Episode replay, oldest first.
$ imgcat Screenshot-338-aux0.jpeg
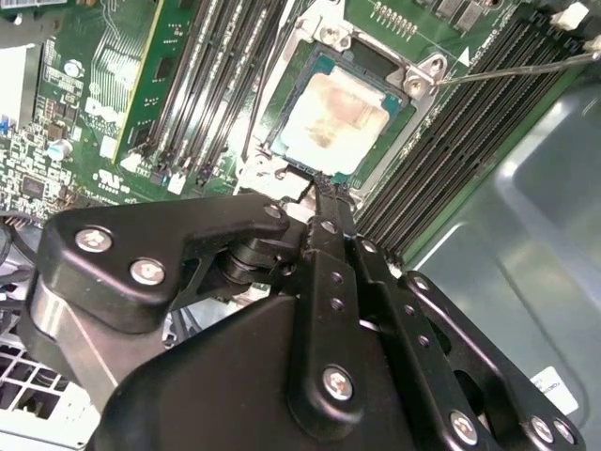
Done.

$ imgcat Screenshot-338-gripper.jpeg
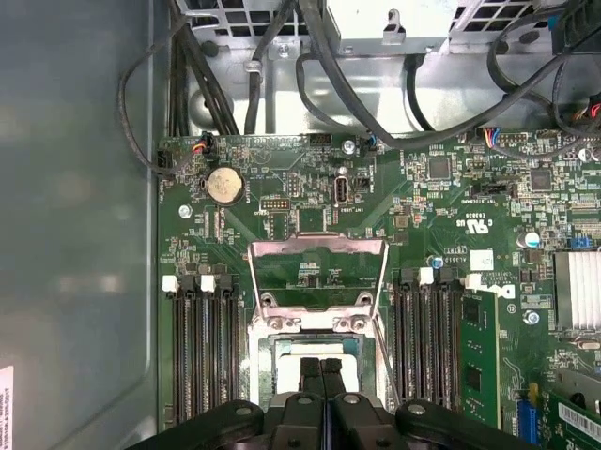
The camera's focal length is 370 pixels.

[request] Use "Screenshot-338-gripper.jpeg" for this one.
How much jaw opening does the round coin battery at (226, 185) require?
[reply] 0.9 inches
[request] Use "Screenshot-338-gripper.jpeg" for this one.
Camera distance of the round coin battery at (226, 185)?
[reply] 8.2 inches
